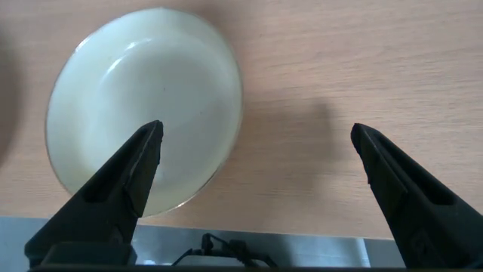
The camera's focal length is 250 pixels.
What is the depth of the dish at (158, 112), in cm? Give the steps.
Physical size ≈ 13.5 cm
Edges: (56, 80), (236, 137)
Size in pixels = √((236 - 56)² + (137 - 80)²) = 189 px
Depth = focal length × physical size / size in pixels = 250 × 13.5 / 189 = 17.9 cm
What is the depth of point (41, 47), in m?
0.233
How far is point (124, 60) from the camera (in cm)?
20.3
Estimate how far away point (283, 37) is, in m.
0.185
